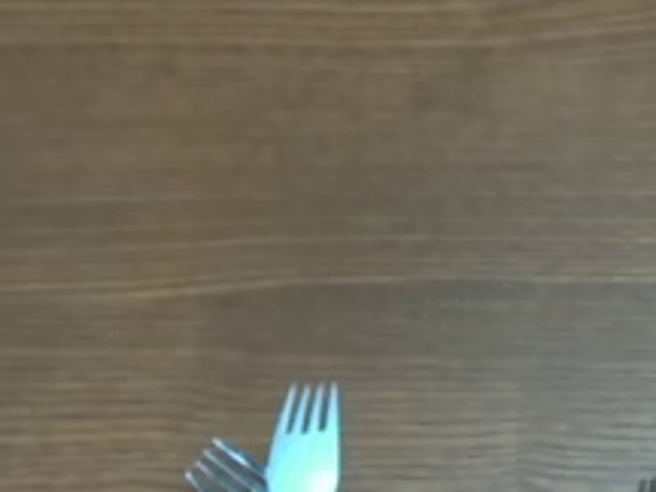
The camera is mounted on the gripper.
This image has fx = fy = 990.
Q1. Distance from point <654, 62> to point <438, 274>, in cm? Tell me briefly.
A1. Just about 14.6 cm.

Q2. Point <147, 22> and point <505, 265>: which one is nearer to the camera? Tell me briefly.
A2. Closer: point <505, 265>

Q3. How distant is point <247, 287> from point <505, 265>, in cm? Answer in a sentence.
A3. The distance is about 10.4 cm.

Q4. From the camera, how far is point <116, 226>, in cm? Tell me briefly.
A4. About 43.4 cm from the camera.

